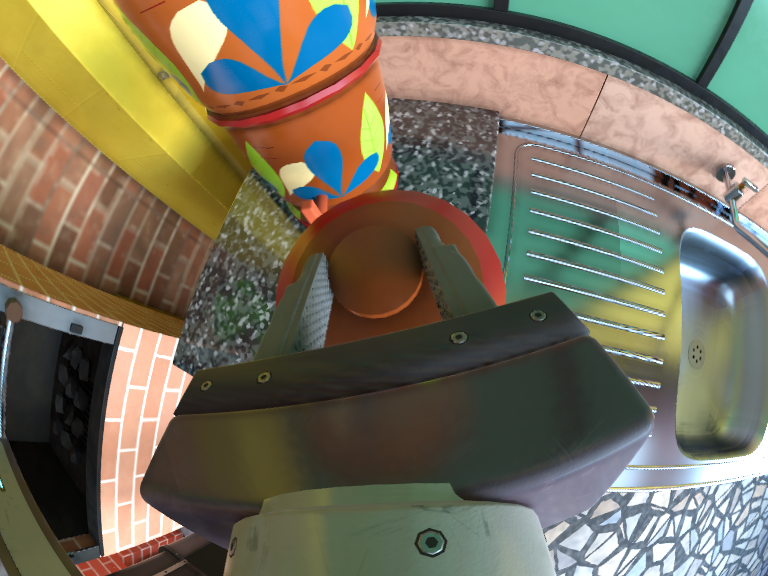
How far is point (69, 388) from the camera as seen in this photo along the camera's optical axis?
1.720 ft

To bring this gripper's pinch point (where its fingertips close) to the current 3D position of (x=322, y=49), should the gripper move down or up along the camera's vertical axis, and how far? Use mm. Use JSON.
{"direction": "up", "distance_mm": 162}

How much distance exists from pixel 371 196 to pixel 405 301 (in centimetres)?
10.7

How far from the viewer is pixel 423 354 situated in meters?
0.067

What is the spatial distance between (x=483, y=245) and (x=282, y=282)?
151mm

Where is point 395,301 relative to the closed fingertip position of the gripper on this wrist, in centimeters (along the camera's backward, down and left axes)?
(2.0, 2.6, -1.3)

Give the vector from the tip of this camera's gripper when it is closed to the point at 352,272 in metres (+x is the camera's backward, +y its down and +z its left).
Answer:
(0.014, 0.010, 0.011)

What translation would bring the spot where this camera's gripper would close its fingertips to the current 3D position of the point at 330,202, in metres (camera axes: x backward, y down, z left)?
(-0.185, -0.090, 0.061)

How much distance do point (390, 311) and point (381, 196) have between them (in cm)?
10.7

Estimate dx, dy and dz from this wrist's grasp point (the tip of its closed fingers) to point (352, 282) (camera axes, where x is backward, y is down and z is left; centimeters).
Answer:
(1.5, 1.6, 1.1)

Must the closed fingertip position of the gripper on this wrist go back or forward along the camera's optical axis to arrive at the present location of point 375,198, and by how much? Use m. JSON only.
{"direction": "forward", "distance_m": 0.044}

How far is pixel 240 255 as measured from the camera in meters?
0.464

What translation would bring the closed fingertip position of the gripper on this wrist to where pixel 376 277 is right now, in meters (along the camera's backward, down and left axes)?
(0.018, 0.013, -0.002)

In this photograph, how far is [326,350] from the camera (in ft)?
0.253

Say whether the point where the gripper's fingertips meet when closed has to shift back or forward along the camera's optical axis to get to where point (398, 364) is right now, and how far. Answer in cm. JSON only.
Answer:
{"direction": "back", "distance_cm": 11.8}

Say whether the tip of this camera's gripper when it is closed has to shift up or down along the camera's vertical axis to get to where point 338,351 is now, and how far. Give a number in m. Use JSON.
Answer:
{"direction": "down", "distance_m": 0.035}

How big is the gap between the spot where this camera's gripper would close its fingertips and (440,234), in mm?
54

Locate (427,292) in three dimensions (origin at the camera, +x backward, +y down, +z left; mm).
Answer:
(-191, 3, -28)

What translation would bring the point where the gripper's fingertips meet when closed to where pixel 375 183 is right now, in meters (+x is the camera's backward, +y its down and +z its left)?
(-0.226, -0.129, 0.005)

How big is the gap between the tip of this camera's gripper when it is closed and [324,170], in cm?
17.3
